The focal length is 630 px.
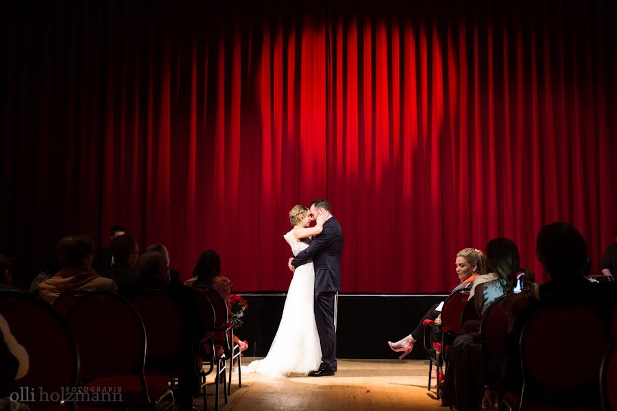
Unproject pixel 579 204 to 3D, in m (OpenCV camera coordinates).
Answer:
(3.43, -0.01, 8.03)

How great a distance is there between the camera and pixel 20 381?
221 cm

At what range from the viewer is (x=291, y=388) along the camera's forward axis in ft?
17.7

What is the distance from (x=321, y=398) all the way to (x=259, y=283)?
10.6 ft

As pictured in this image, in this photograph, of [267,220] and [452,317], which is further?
[267,220]

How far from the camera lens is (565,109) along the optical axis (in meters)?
8.19

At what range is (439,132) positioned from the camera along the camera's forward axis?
27.0ft

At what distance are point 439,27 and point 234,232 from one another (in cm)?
383

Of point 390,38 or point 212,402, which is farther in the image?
point 390,38

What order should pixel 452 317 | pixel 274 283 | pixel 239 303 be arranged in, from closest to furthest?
pixel 452 317, pixel 239 303, pixel 274 283

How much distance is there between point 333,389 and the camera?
5.40 meters

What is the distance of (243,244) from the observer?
8.22 m

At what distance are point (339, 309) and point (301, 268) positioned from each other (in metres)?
1.37

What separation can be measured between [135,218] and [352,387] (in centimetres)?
413

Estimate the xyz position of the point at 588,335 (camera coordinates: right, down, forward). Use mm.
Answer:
(1040, 485, 2355)

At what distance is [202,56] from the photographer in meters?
8.52

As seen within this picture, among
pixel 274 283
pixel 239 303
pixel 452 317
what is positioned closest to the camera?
pixel 452 317

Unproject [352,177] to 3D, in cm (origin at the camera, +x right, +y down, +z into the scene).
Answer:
(57, -36, 824)

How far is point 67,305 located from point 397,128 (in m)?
5.93

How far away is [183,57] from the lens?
8523 millimetres

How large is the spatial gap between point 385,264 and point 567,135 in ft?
9.47

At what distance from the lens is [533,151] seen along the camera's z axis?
8.11 m

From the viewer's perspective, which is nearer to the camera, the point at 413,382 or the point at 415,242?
the point at 413,382
